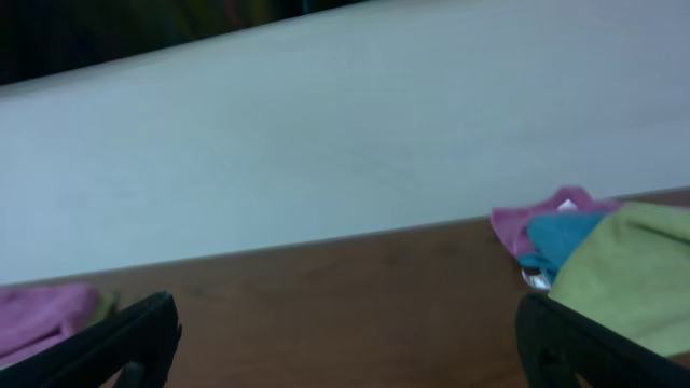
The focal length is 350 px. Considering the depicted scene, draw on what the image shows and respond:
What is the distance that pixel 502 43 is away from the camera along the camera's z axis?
53.5 centimetres

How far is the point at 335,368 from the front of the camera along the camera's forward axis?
1.303 ft

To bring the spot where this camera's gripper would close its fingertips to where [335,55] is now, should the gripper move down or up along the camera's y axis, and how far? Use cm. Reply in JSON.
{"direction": "up", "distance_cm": 25.3}

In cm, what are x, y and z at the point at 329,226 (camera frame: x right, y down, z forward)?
(-2.4, 6.7, 68.0)

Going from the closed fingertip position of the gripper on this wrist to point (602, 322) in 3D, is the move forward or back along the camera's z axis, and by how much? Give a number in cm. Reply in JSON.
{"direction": "forward", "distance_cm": 27.8}

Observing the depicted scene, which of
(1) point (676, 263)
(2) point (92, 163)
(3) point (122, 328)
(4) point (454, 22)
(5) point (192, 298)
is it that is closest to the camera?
(3) point (122, 328)

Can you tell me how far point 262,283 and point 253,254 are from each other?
0.344ft

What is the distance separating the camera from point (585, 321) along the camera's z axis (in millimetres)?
74

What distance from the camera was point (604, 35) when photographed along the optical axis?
52.3 cm

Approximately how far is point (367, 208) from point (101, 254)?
57.3 centimetres

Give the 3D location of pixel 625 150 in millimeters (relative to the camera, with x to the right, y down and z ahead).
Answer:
(482, -72, 587)

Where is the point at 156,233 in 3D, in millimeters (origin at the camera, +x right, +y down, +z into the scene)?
(-376, 83, 708)

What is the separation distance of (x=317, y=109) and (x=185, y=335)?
402mm

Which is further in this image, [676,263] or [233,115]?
[233,115]

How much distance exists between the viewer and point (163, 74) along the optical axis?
0.58m

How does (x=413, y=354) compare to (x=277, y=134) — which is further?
(x=277, y=134)

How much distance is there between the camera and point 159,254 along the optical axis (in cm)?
73.0

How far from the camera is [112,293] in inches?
25.23

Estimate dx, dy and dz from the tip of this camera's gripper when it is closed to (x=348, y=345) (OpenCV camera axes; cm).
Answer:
(0.9, 15.0, 32.8)

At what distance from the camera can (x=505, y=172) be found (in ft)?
2.02

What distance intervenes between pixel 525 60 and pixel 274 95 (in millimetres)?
406

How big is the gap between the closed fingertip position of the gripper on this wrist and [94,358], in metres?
0.06

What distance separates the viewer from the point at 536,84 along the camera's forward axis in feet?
1.83

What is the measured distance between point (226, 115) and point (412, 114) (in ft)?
1.04

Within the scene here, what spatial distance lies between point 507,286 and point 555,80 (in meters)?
0.34

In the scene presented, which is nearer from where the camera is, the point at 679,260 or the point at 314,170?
the point at 679,260

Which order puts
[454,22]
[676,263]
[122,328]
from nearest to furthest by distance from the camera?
[122,328]
[676,263]
[454,22]
